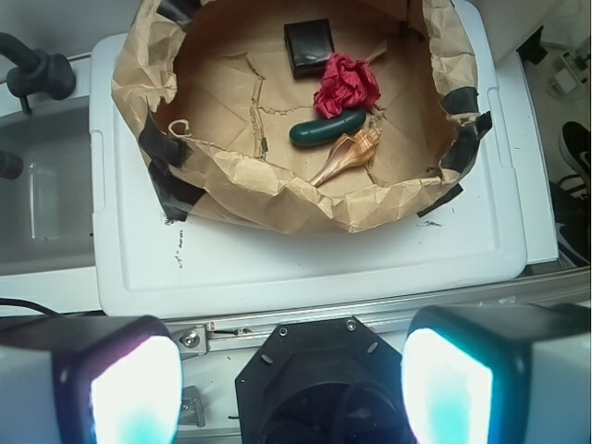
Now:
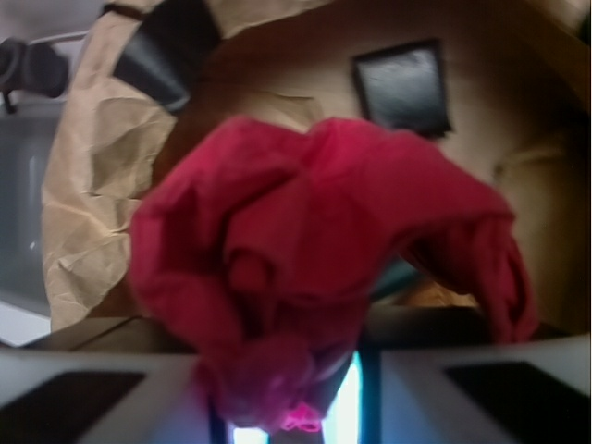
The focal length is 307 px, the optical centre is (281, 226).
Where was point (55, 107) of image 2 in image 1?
[64, 106]
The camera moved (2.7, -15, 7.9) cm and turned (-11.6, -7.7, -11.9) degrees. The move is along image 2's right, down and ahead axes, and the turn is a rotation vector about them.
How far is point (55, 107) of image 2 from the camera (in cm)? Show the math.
Match in image 1: (64, 106)
Lens distortion: too large to triangulate
Estimated depth ≈ 24.8 cm
